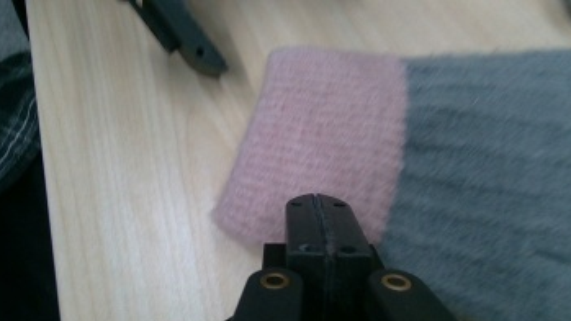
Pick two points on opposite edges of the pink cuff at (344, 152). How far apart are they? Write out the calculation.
Real span ≈ 6.0 cm
Opposite edges: (243, 142), (401, 158)
Apparent span = sqrt((401 - 243)^2 + (158 - 142)^2) = 159 px
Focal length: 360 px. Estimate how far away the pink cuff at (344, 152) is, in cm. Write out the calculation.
Depth = focal length * real span / apparent span = 360 * 6.0 / 159 = 13.6 cm
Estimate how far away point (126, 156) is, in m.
0.149
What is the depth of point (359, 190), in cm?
12.7
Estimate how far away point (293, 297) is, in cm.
6.4
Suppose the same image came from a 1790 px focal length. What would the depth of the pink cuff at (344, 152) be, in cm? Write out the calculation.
Depth = focal length * real span / apparent span = 1790 * 6.0 / 159 = 67.5 cm
